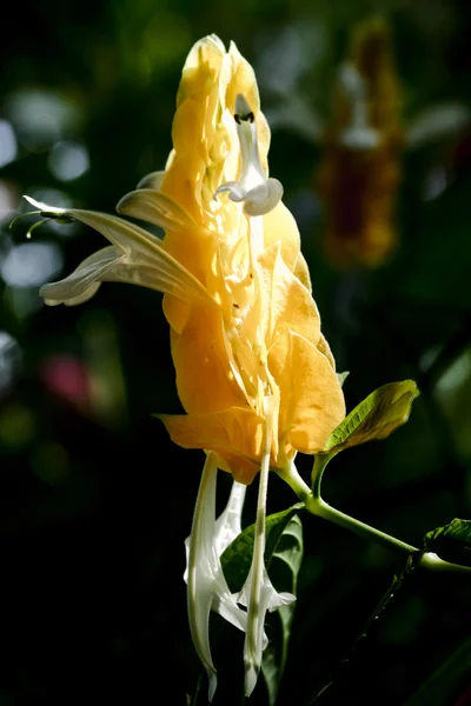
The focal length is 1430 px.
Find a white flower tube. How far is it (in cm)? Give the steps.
Location: (209, 574)
Opposite edges: (209, 452), (211, 699)
Span in the image = √((211 - 209)² + (699 - 452)²) = 247 px
Real span ≈ 4.4 cm
Depth = focal length × real span / span in the image = 1430 × 4.4 / 247 = 25.5 cm
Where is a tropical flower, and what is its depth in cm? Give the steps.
Location: (221, 322)
Opposite edges: (198, 45), (250, 690)
Span in the image = √((250 - 198)² + (690 - 45)²) = 647 px
Real span ≈ 11.5 cm
Depth = focal length × real span / span in the image = 1430 × 11.5 / 647 = 25.4 cm
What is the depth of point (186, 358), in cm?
25.1
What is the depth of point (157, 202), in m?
0.251
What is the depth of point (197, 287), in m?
0.249
